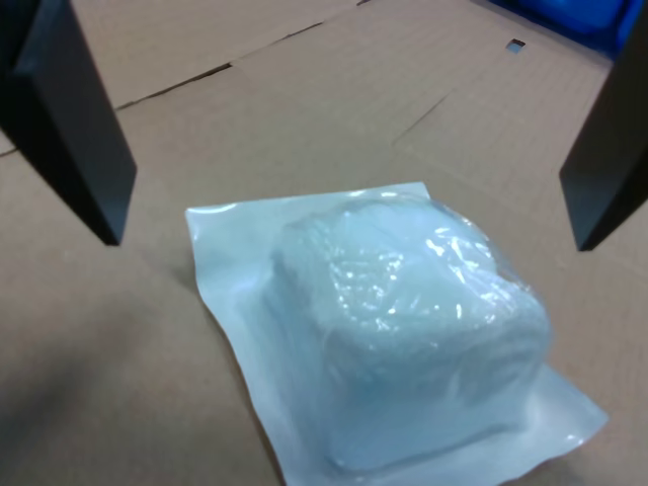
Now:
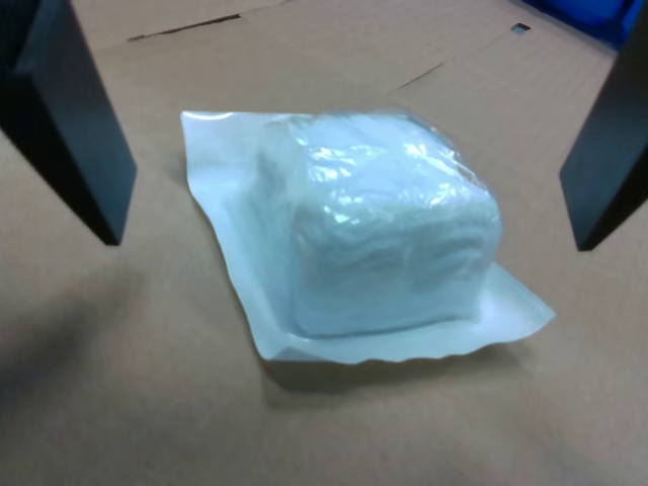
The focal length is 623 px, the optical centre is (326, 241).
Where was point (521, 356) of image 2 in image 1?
[572, 459]
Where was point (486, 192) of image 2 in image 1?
[531, 298]
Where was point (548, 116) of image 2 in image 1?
[557, 149]
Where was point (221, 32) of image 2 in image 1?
[213, 88]
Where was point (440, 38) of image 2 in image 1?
[438, 67]
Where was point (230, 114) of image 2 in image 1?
[236, 205]
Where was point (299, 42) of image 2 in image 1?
[295, 89]
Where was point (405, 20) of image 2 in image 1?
[400, 50]
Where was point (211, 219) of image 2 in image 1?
[226, 331]
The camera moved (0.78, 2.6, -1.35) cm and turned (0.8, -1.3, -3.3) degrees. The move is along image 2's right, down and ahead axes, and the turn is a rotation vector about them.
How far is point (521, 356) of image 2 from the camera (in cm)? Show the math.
Same point in image 1: (572, 459)
Lens distortion: small
Corrected for the turn = (572, 459) rotated by (-0.8, 1.3, 3.3) degrees = (576, 485)
Shift in y = 485 - 356 = 129 px
Pixels from centre = 485 - 241 = 244 px
Depth = (focal length * move down - pixels from centre * move ahead) / shift = (623 * 2.6 - 244 * (-1.35)) / 129 = (1619.8 - (-329.4)) / 129 = 1949.2 / 129 = 15.1 cm
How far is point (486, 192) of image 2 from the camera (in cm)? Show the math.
Same point in image 1: (531, 298)
Lens distortion: small
Corrected for the turn = (531, 298) rotated by (-0.8, 1.3, 3.3) degrees = (543, 319)
Shift in y = 319 - 192 = 127 px
Pixels from centre = 319 - 241 = 78 px
Depth = (focal length * move down - pixels from centre * move ahead) / shift = (623 * 2.6 - 78 * (-1.35)) / 127 = (1619.8 - (-105.3)) / 127 = 1725.1 / 127 = 13.6 cm
